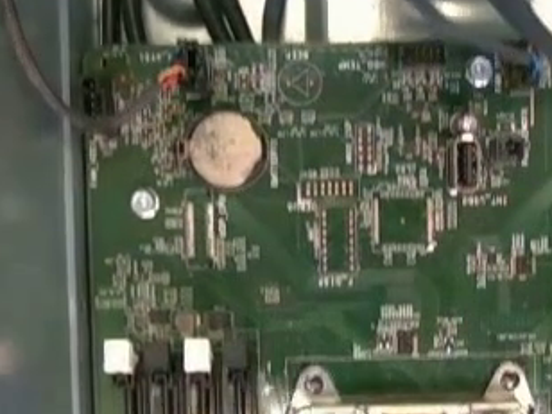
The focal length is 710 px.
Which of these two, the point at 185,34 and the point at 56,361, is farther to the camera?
the point at 185,34

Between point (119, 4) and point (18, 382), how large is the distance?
0.372 feet

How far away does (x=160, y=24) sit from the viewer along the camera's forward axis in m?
0.22

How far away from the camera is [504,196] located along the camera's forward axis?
0.640ft

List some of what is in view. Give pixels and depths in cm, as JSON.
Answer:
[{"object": "green motherboard", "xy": [350, 232], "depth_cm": 20.0}]

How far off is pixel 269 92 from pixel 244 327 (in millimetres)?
66

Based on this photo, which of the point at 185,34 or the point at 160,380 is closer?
the point at 160,380

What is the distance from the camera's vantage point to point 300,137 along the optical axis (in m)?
0.20

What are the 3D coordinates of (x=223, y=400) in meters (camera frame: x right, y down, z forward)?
(-0.014, 0.054, 0.201)

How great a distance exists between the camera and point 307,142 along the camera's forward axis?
0.661 feet

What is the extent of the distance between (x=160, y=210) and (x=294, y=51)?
5.8cm

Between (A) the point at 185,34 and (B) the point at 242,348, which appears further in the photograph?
(A) the point at 185,34

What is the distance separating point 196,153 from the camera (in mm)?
199

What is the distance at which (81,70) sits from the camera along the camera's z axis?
207 mm

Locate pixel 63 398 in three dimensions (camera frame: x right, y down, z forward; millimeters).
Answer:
(-56, 51, 195)

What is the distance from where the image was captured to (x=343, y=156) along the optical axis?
0.657ft

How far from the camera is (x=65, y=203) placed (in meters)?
0.20

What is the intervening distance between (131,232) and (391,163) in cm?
7.5
